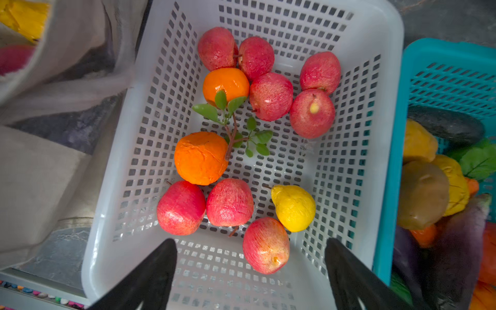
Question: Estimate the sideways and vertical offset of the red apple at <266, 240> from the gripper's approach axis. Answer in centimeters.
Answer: right by 2.1, down by 9.4

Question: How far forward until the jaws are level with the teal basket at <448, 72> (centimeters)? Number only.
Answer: 16.3

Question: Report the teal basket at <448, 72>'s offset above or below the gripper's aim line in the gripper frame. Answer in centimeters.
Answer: up by 7.1

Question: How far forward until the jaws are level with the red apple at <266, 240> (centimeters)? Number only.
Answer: 7.5

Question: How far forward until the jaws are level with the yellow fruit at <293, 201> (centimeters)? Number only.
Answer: 10.5

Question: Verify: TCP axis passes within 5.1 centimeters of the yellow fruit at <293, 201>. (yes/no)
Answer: No.

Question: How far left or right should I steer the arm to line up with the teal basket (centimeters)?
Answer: right by 24.4

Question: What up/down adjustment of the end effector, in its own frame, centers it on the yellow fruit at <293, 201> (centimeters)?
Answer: down by 6.5

